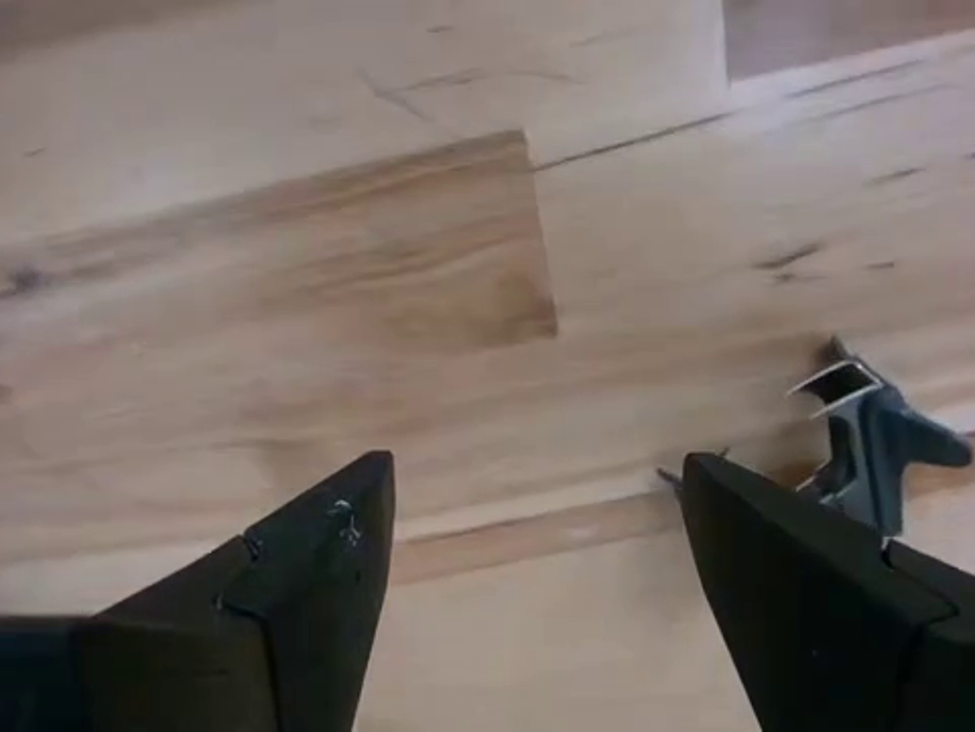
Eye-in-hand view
Is the staple remover seen at (868, 436) on the gripper's line, within 3 centimeters?
Options: No | Yes
No
